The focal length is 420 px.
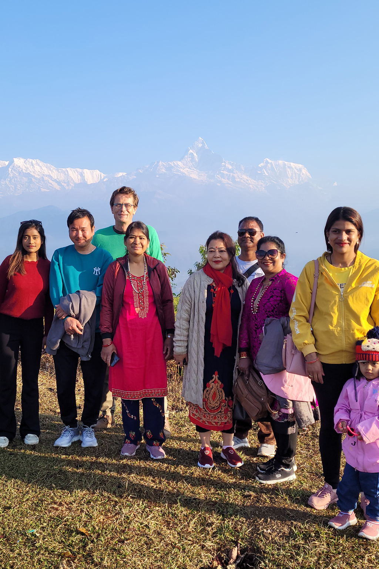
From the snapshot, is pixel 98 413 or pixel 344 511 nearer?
pixel 344 511

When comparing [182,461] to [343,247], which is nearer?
[343,247]

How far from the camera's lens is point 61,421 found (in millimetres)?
5168

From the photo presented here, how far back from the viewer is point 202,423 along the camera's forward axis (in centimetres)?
383

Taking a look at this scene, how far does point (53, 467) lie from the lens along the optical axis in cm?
391

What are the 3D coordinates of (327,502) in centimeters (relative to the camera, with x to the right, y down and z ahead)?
(109, 171, 329)

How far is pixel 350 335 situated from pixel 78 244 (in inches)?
104

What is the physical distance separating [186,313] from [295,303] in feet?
3.37

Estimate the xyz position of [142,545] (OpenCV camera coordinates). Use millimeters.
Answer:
(-324, 1789, 2879)

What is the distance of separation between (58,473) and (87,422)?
2.19 ft

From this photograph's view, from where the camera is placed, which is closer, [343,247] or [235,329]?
[343,247]

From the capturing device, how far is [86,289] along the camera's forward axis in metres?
4.23

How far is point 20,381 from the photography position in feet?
22.4

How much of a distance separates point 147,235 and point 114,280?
1.77 feet

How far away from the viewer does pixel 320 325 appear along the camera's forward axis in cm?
309

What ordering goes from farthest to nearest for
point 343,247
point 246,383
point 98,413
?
point 98,413
point 246,383
point 343,247

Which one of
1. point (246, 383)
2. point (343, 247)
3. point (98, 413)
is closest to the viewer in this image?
point (343, 247)

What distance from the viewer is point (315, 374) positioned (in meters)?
3.11

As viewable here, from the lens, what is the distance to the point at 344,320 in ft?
9.85

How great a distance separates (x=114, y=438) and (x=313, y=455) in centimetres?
211

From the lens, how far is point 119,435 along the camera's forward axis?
468cm

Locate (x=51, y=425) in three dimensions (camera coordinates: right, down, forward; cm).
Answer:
(-165, 168, 501)

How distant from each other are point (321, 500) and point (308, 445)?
128 cm
